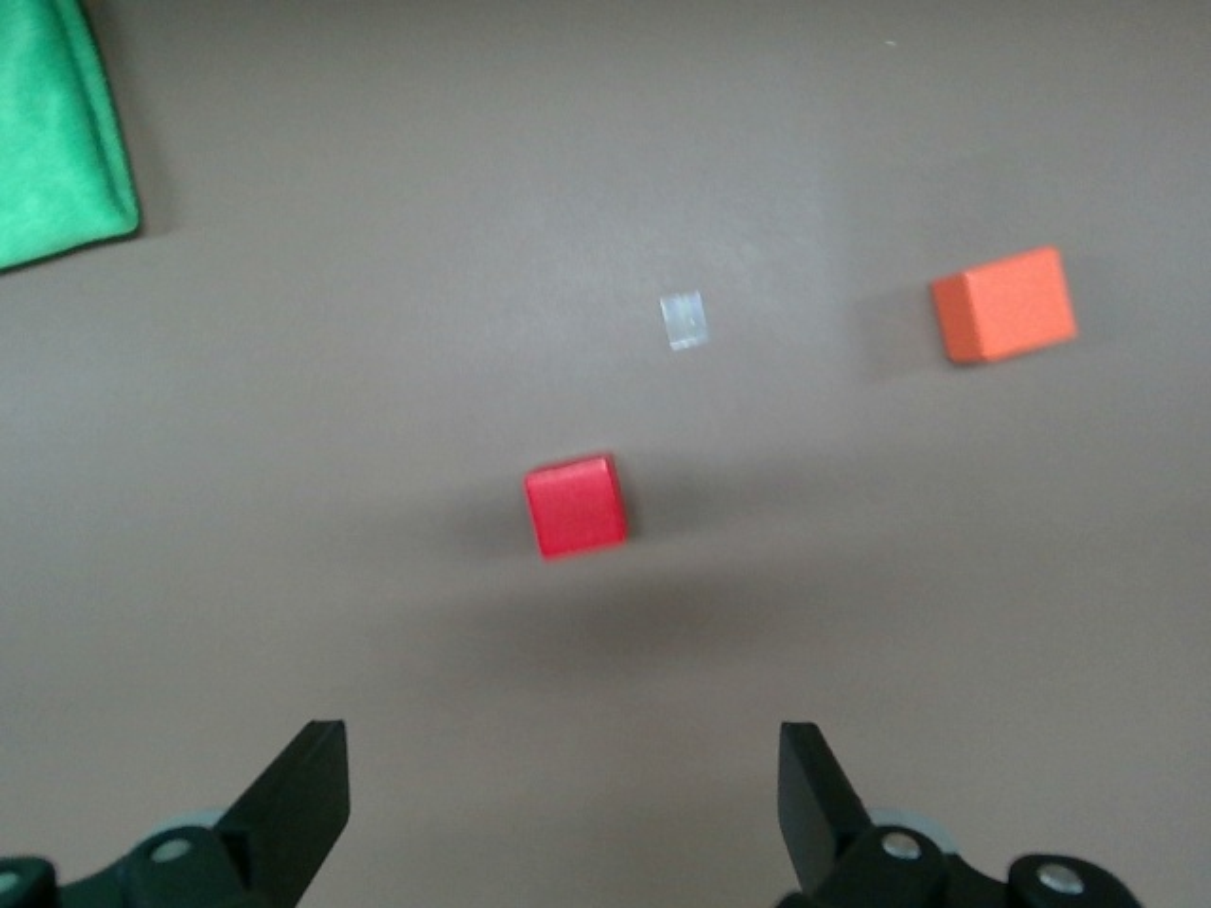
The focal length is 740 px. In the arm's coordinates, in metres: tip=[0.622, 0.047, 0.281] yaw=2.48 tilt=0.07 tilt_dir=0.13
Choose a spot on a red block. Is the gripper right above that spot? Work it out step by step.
Red block: at (576, 506)
Where the gripper would land: (614, 512)
Offset right in the picture ≈ -0.022 m
Offset up in the picture ≈ 0.004 m
Picture right, in the arm's axes = (cos(yaw), sin(yaw)) = (cos(2.48), sin(2.48)) = (-0.789, 0.614)
Picture up, in the arm's axes = (-sin(yaw), cos(yaw)) = (-0.614, -0.789)
Move = offset right * picture right + offset up * picture up = -0.022 * (-0.789, 0.614) + 0.004 * (-0.614, -0.789) = (0.015, -0.017) m
New position = tip + move = (0.622, 0.047) + (0.015, -0.017) = (0.637, 0.030) m
Length of the move = sqrt(0.015^2 + (-0.017)^2) = 0.023 m
Lined up (within 0.02 m)? 0.023 >= 0.02, so no
